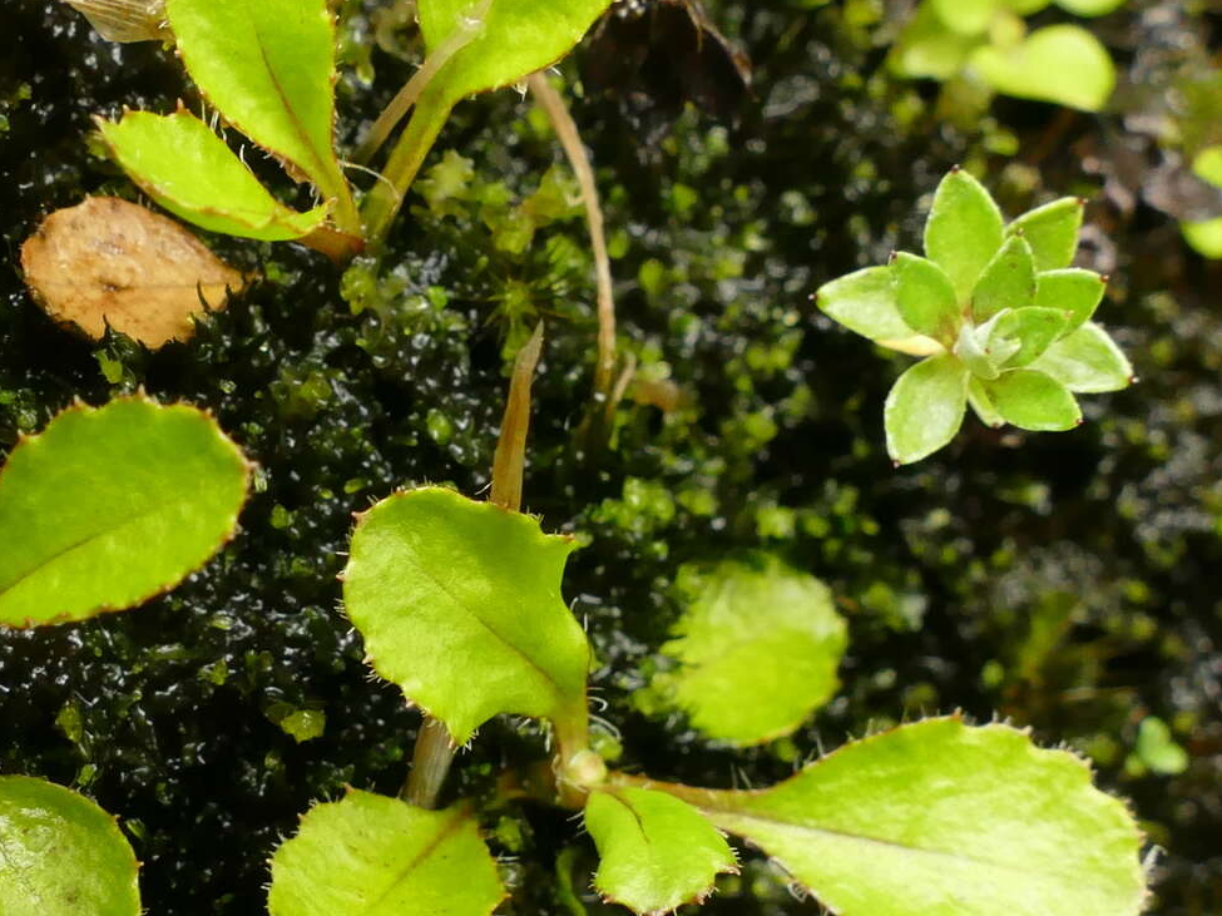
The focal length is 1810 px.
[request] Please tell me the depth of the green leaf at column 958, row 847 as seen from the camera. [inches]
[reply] Close to 2.7 inches.
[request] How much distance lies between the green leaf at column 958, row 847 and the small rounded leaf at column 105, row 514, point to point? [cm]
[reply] Around 3.4 centimetres.
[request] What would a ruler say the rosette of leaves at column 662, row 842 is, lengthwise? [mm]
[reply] Best guess, 30 millimetres.
